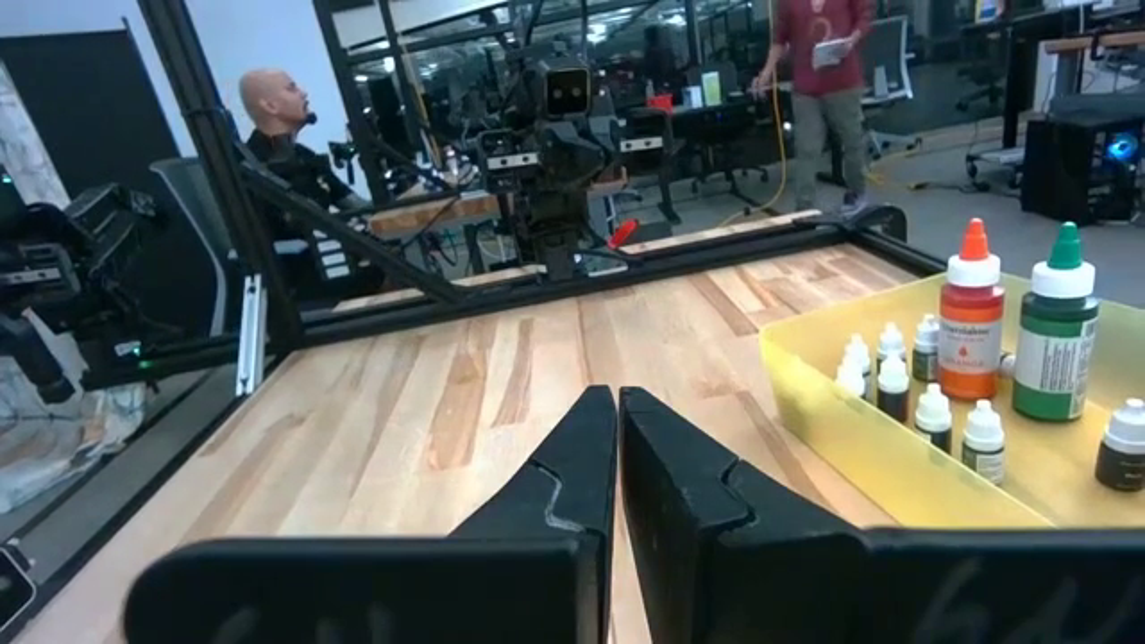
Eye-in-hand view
After applying np.flipud to the image, which would appear lower, the white cap seen at <932, 414> or the bottle seen at <1060, 303>? -> The bottle.
Suppose you trimmed away the right half of the picture. Would most of the white cap seen at <932, 414> remain? -> No.
